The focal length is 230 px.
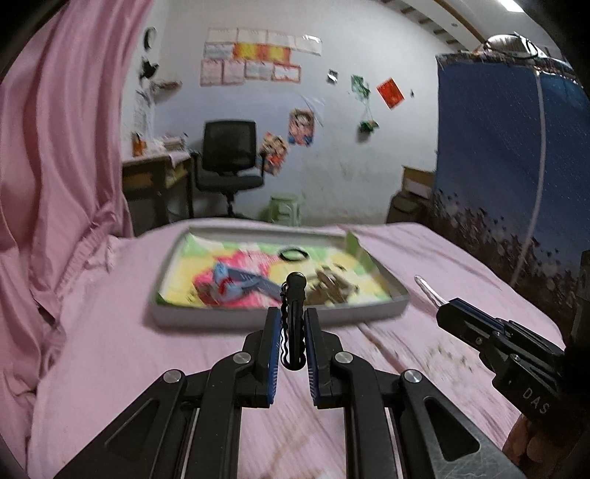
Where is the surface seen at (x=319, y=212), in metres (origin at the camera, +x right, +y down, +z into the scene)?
(0.298, -0.465, 2.346)

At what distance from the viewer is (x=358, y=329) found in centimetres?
26.4

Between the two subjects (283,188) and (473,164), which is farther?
(283,188)

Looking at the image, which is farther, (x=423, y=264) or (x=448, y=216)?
(x=448, y=216)

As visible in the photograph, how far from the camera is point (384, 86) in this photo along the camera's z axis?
1.859 metres

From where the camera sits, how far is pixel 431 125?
2.226 meters

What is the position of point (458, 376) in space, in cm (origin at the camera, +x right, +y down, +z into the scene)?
(19.6, 14.0, 18.4)

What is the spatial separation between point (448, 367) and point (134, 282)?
1.441 ft

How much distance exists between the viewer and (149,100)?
1.202 m

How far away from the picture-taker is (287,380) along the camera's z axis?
183mm

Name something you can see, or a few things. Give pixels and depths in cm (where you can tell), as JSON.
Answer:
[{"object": "desk", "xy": [155, 173], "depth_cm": 77.5}, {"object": "black office chair", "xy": [229, 158], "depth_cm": 165.8}, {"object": "shallow grey tray", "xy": [258, 319]}, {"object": "pink bedsheet", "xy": [111, 350], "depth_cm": 16.5}, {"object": "black ring-shaped band", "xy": [293, 254]}, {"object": "green stool", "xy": [284, 208], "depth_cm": 193.6}]

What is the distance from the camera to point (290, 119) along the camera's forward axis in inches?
72.09

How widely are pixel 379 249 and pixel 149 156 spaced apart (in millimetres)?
912

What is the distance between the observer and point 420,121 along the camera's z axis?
2.168 m

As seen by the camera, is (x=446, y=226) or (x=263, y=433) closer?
(x=263, y=433)

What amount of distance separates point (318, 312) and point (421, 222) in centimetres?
143.4

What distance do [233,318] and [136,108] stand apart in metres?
1.672

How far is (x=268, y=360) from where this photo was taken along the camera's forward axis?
0.243 ft
